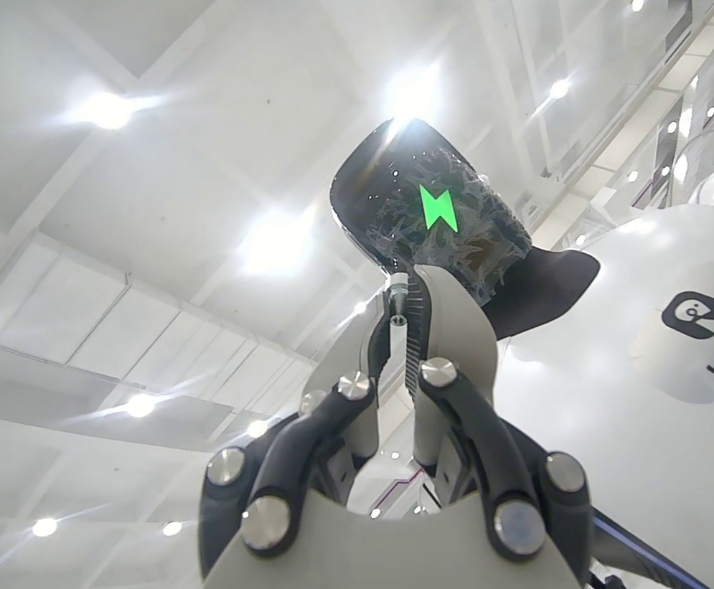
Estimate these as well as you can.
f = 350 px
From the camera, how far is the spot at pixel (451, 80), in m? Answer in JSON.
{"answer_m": 3.638}
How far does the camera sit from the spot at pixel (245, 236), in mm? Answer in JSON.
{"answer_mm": 4039}
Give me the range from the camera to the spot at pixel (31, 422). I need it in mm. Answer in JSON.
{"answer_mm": 4221}
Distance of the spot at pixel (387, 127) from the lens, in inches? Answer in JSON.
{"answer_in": 14.1}
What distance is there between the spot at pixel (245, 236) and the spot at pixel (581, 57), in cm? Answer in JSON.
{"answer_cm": 457.2}
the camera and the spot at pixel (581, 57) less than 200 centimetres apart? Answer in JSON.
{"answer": false}
